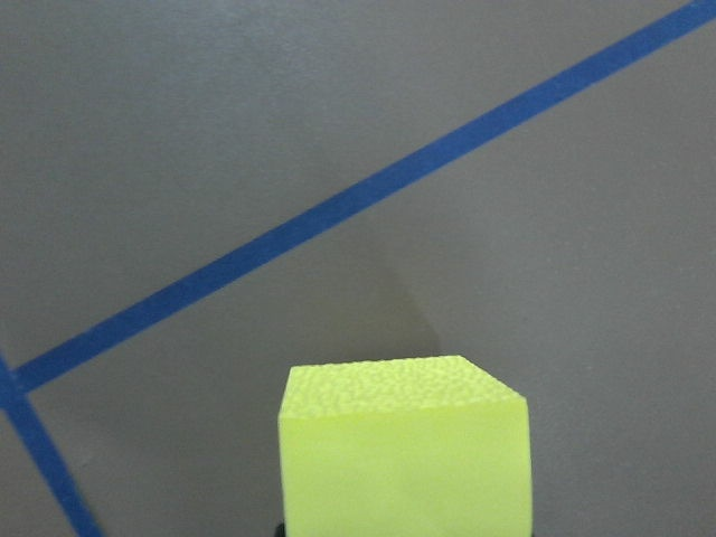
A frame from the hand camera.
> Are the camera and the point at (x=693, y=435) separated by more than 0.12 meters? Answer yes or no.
yes
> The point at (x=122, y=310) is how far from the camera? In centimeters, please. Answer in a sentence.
The z-distance from the camera to the point at (x=122, y=310) is 19 centimeters.
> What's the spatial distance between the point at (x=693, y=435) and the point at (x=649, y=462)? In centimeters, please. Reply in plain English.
Straight-line distance, the point at (x=693, y=435) to the point at (x=649, y=462): 2 centimeters.
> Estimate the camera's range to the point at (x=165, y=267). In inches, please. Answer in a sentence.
The range from the camera to the point at (x=165, y=267) is 7 inches.
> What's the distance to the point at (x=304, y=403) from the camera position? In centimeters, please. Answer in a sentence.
The point at (x=304, y=403) has a depth from the camera of 13 centimeters.
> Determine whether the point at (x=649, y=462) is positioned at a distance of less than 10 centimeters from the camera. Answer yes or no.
no
